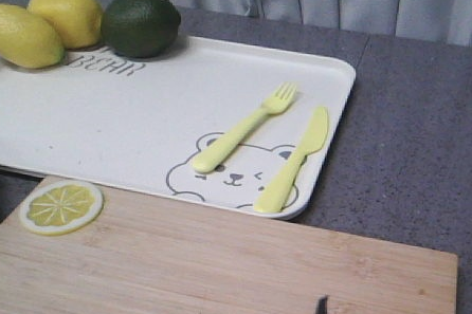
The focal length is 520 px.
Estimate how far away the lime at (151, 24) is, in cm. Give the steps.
Physical size ≈ 8.0 cm
Edge pixels: (102, 24), (179, 24)
Size in the image = 179 - 102 = 77 px
Distance from the camera = focal length · physical size / size in the image = 520 · 8.0 / 77 = 54.0 cm
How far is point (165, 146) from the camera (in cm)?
47.6
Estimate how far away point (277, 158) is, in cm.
46.8
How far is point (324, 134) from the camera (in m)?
0.49
